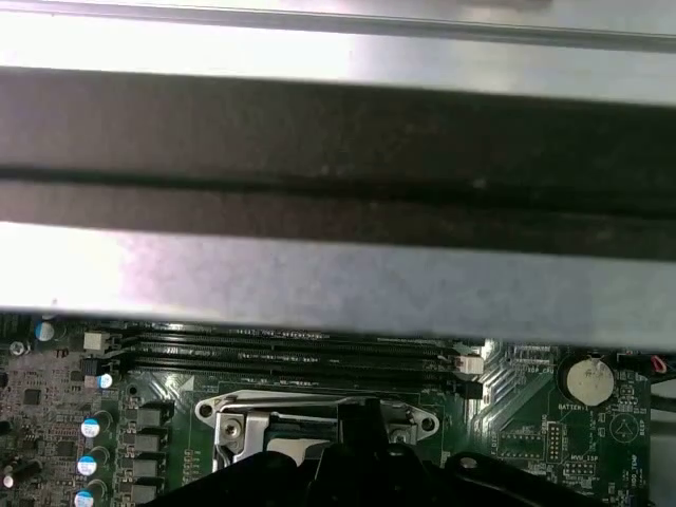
Quick sanity check: the spot at (545, 459) more than 30cm out from the camera?
No.
Quick sanity check: the case wall near (338, 274) more than 1.3cm out from the camera?
Yes.
Quick sanity check: the spot at (596, 374) more than 30cm out from the camera?
No.
